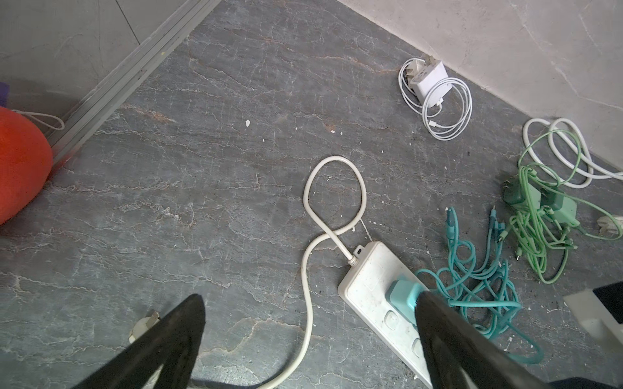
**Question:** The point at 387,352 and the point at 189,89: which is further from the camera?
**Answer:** It's the point at 189,89.

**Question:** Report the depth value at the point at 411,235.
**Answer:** Approximately 0.321 meters.

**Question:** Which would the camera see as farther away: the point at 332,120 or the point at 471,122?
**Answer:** The point at 471,122 is further away.

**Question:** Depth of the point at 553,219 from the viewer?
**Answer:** It's roughly 0.374 meters from the lens.

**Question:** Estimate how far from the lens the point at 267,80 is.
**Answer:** The depth is 0.347 meters.

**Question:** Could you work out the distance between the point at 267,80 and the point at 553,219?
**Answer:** They're about 0.531 meters apart.

